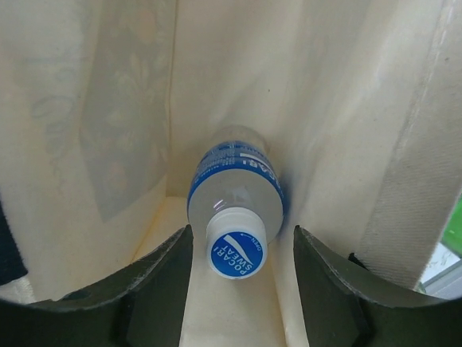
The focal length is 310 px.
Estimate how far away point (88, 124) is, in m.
0.186
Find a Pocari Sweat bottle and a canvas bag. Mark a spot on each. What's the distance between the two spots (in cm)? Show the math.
Pocari Sweat bottle: at (236, 195), depth ≈ 17.9 cm
Canvas bag: at (370, 97), depth ≈ 12.7 cm
Difference across the image ≈ 7.0 cm
Depth difference = 17.9 - 12.7 = 5.2 cm
Total distance = sqrt(difference across the image^2 + depth difference^2) = sqrt(7.0^2 + 5.2^2) = 8.7 cm
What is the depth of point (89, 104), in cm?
18.6
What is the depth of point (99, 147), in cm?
20.0
